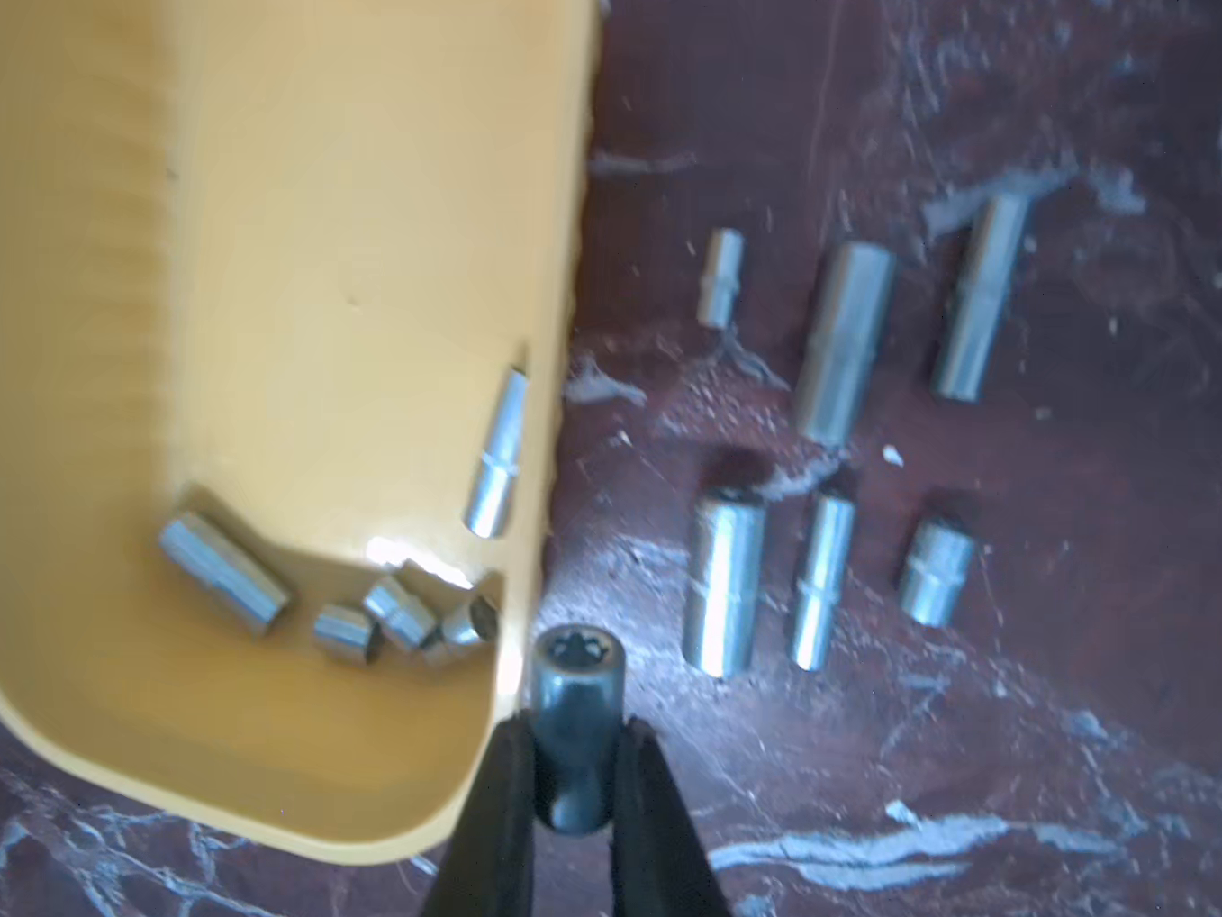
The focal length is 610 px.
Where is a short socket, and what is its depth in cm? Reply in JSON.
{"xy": [393, 605], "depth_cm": 19.4}
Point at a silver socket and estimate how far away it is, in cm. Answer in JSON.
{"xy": [862, 267], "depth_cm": 15.3}
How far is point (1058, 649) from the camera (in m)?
0.168
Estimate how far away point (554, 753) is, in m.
0.084
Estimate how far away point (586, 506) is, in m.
0.193
